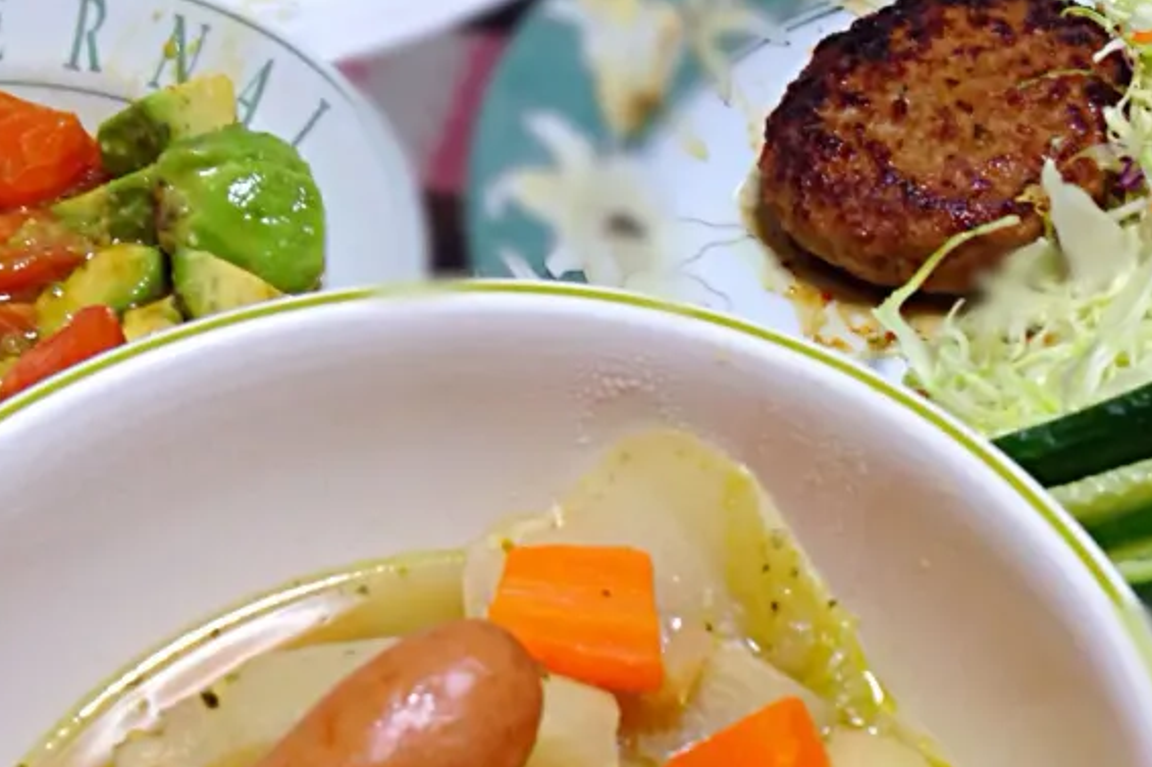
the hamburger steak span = 7.5 cm
